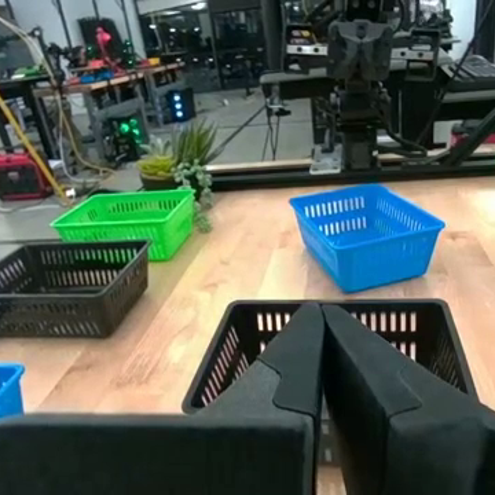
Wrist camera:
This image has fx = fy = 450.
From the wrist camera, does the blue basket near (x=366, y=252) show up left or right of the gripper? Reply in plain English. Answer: The answer is right.
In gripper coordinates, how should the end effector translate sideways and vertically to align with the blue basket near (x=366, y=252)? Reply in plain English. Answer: It's 64 millimeters to the right and 83 millimeters down.
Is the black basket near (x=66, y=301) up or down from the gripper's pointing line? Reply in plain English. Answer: The gripper should go down.
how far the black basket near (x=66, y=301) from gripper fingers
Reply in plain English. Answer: Close to 314 millimeters.
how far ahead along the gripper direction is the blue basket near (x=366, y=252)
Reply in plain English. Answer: About 284 millimeters along the axis.
